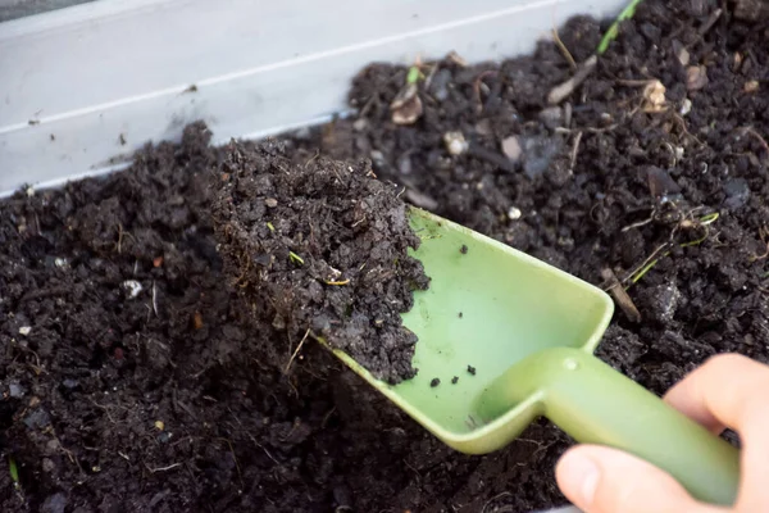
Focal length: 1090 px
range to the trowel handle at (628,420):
0.357 m
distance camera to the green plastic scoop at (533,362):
0.387 m
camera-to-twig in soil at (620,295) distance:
0.457 m
